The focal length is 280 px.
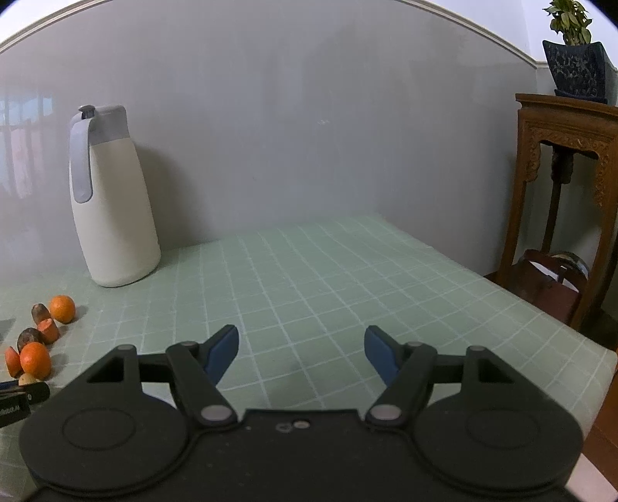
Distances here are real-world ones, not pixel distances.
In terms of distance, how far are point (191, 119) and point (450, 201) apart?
0.64 metres

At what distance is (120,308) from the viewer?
12.64 inches

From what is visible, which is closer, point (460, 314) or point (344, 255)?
point (460, 314)

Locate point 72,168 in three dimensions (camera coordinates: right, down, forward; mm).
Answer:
(-281, -115, 254)

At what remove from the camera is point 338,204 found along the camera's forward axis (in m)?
0.58

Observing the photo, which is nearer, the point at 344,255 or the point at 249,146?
the point at 344,255

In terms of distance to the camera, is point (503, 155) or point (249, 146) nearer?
point (249, 146)

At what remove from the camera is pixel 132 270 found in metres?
0.38

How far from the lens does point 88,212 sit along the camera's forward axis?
0.32 m

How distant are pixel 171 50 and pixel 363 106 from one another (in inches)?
15.34

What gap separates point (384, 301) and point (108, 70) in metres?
0.59

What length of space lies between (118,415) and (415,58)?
0.74m

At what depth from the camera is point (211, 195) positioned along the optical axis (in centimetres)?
49.6

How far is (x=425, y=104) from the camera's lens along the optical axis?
55.0cm

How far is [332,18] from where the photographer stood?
41.9cm

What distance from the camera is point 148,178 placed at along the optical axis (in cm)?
44.6

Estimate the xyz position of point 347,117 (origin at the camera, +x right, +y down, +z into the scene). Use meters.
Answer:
(0.090, -0.286, 0.516)

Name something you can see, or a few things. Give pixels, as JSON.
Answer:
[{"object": "wooden stand", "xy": [564, 155]}]
